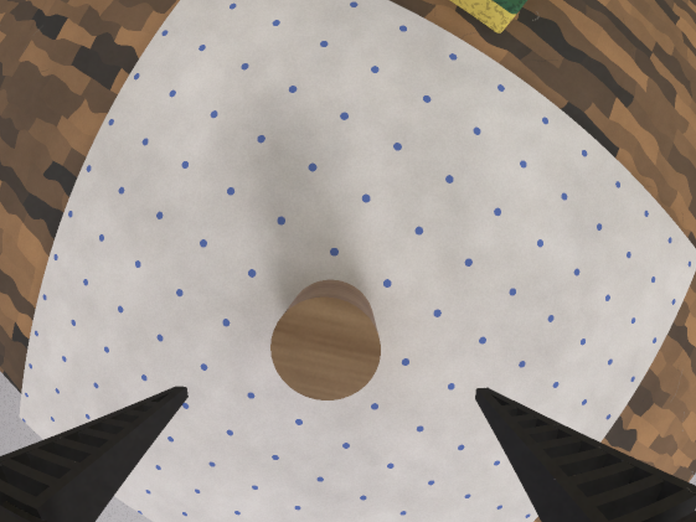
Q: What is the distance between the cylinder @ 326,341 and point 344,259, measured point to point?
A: 4.2cm
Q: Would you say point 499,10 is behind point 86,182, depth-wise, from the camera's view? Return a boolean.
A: false
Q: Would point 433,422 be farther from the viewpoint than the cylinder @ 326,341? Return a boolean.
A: true
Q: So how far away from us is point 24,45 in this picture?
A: 13.4cm
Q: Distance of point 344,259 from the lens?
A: 14.3cm
